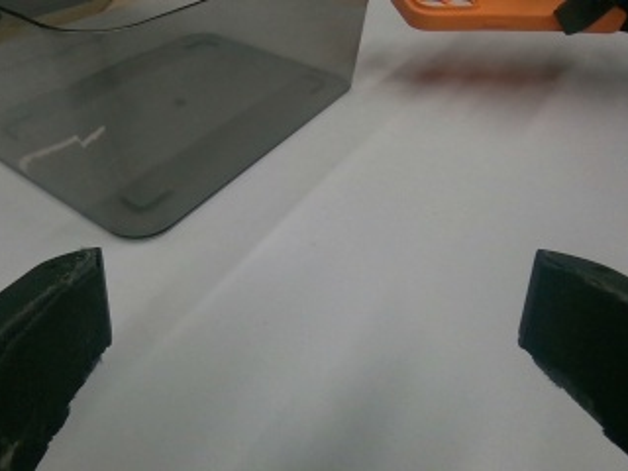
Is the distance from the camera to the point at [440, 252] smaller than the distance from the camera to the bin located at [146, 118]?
no
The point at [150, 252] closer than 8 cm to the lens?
no
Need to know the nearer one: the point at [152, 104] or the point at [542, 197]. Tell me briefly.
I'd say the point at [152, 104].
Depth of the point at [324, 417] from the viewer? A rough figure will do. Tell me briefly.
Roughly 16 cm from the viewpoint.
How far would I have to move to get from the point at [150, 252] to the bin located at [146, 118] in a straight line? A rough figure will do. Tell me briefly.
I'd say 7 cm.
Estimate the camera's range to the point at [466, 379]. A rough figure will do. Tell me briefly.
Around 18 cm.
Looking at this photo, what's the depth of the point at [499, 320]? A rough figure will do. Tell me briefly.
Depth: 20 cm.
